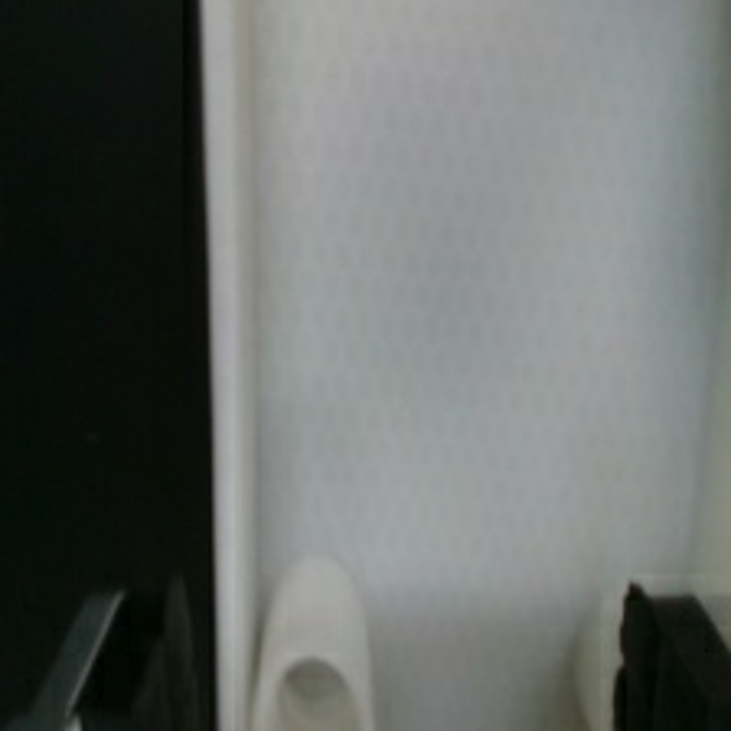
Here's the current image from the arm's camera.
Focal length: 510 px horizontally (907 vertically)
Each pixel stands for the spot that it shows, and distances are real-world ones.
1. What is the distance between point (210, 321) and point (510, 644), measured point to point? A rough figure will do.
approx. 11 cm
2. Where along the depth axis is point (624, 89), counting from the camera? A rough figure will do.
approx. 15 cm
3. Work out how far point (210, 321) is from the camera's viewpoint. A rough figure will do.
approx. 16 cm
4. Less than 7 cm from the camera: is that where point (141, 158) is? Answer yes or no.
no
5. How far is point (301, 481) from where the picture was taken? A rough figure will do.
approx. 16 cm
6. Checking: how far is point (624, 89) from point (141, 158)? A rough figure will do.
approx. 14 cm
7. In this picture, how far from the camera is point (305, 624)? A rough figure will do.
approx. 15 cm
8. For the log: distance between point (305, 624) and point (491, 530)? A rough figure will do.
approx. 6 cm
